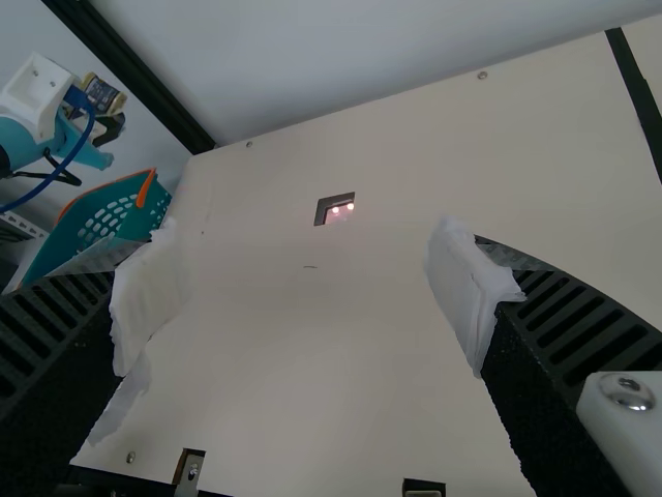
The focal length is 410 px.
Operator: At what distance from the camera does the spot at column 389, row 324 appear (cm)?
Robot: 46.5 cm.
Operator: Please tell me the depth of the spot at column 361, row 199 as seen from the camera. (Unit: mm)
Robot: 582 mm.
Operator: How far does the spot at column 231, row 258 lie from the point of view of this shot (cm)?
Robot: 64.3 cm.
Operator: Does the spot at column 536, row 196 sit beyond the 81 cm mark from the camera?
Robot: No.
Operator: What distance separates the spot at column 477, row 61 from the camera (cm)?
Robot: 63.9 cm.
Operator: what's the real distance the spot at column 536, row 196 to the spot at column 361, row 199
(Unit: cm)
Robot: 22.6 cm.
